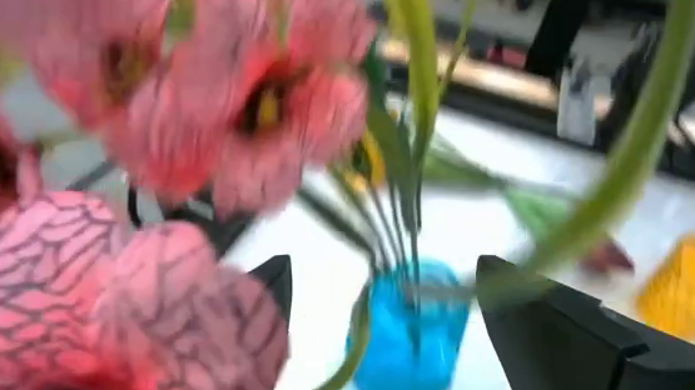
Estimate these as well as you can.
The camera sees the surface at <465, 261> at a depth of 15.8in.
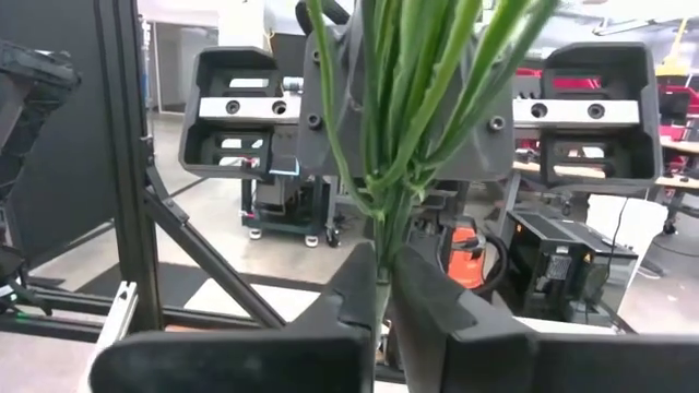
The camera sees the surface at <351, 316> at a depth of 2.5in.
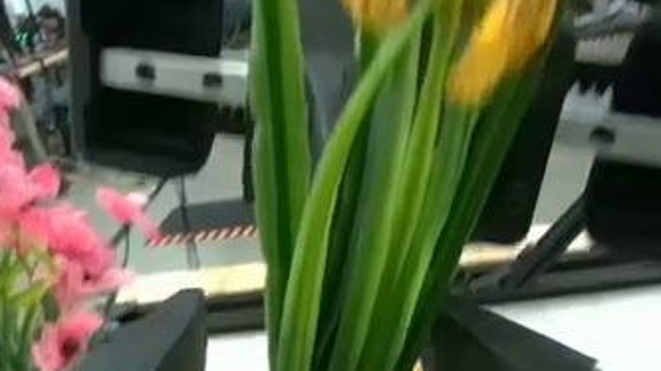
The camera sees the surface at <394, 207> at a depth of 3.6in.
